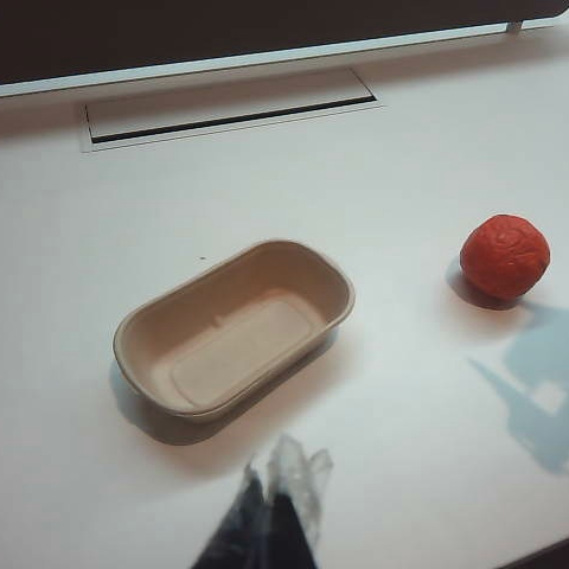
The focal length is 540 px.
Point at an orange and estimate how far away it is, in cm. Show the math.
Position in the image: (505, 256)
Opposite edges: (474, 287), (535, 226)
Span in the image = sqrt((535 - 474)^2 + (287 - 226)^2) = 86 px
True span ≈ 7.4 cm
Depth = focal length * true span / span in the image = 540 * 7.4 / 86 = 46.5 cm
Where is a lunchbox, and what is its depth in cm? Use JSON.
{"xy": [235, 328], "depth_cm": 47.1}
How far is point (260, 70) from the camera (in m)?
0.79
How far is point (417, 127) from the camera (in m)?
0.70
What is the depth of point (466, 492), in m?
0.39
